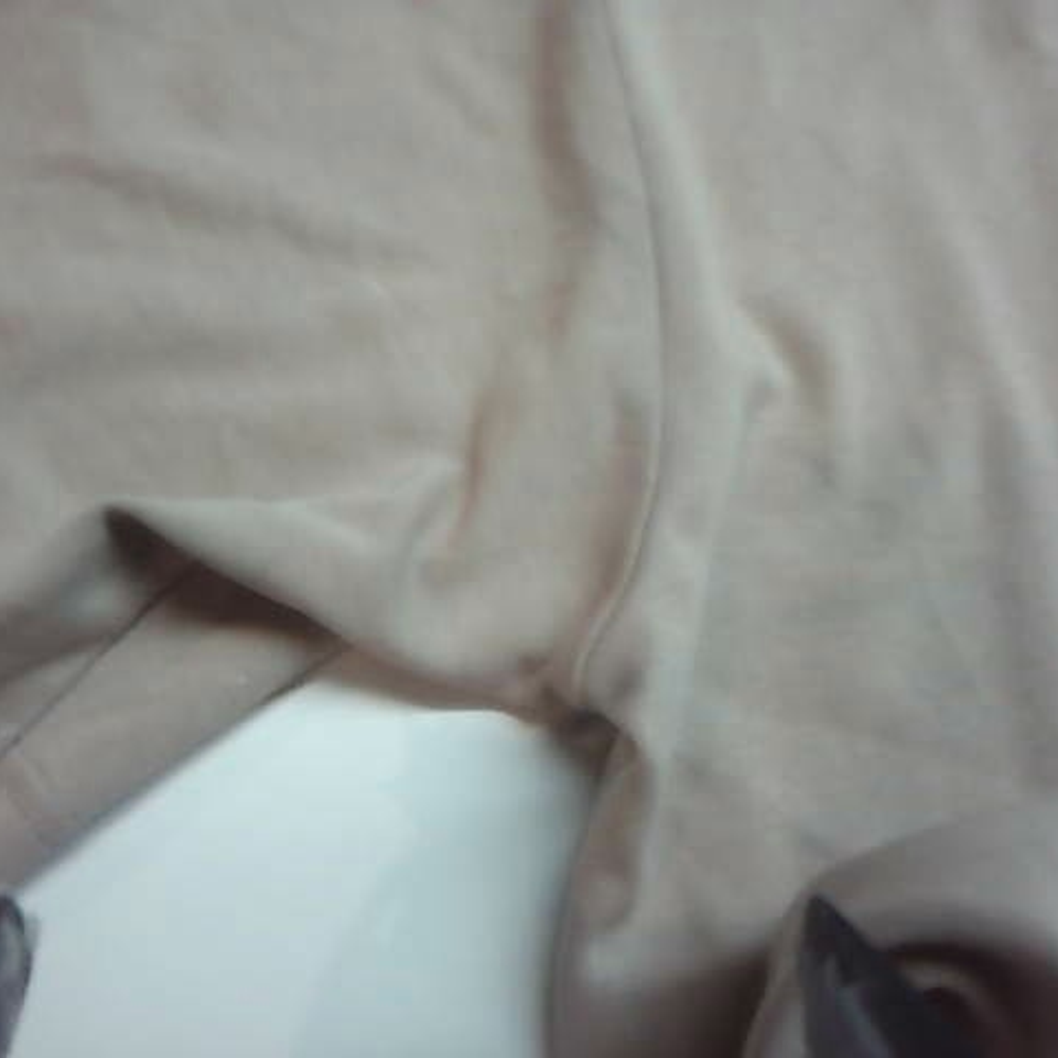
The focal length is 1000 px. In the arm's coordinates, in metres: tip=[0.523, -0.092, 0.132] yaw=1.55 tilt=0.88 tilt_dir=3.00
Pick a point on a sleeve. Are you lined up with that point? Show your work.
Sleeve: pixel (20, 728)
Spot straight below the gripper: (370, 921)
Gap right in the picture ≈ -0.060 m
Gap up in the picture ≈ 0.029 m
Picture right, in the arm's axes = (cos(yaw), sin(yaw)) = (cos(1.55), sin(1.55)) = (0.021, 1.000)
Picture up, in the arm's axes = (-sin(yaw), cos(yaw)) = (-1.000, 0.021)
Move = gap right · picture right + gap up · picture up = -0.060 · (0.021, 1.000) + 0.029 · (-1.000, 0.021) = (-0.030, -0.059) m
New position = tip + move = (0.523, -0.092) + (-0.030, -0.059) = (0.493, -0.151) m
Length of the move = √((-0.030)² + (-0.059)²) = 0.066 m
Lined up (within 0.02 m)? 0.066 ≥ 0.02, so no
